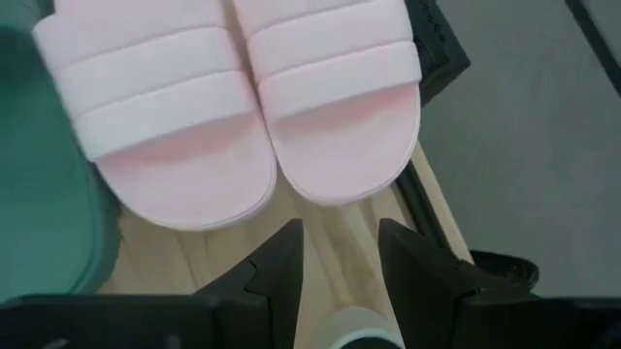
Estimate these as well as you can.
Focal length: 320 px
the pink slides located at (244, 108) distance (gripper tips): 0.089m
